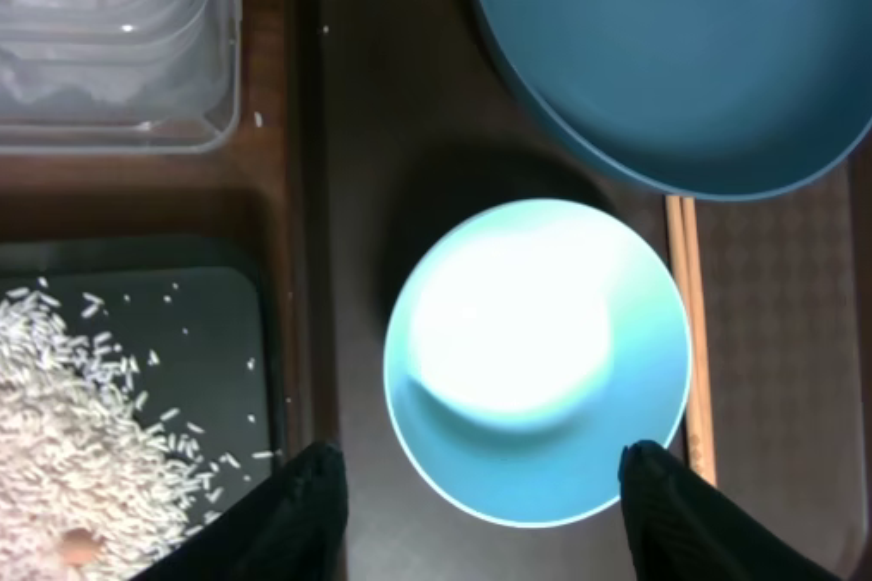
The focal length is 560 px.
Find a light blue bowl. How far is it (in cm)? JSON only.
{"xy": [516, 432], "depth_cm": 24.4}
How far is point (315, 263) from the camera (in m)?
0.228
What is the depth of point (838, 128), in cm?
24.2
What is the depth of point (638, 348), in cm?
23.8
